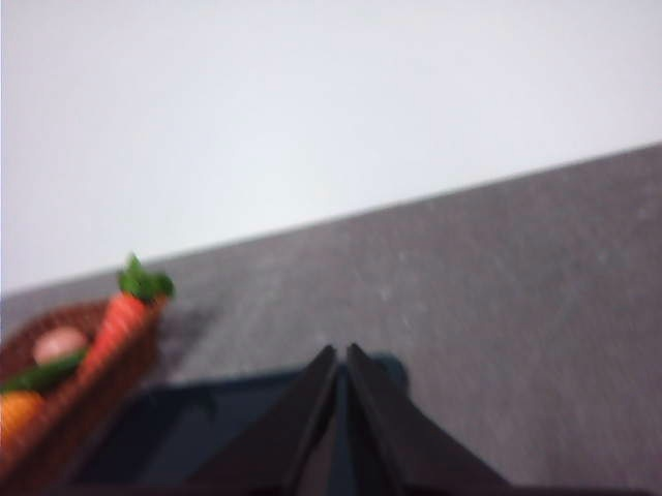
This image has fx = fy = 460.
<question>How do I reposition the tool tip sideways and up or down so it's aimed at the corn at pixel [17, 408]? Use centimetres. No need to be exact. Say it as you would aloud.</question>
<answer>Left by thirty centimetres / down by twenty-two centimetres</answer>
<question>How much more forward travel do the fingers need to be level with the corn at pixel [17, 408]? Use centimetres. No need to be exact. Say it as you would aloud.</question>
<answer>Twenty-four centimetres</answer>
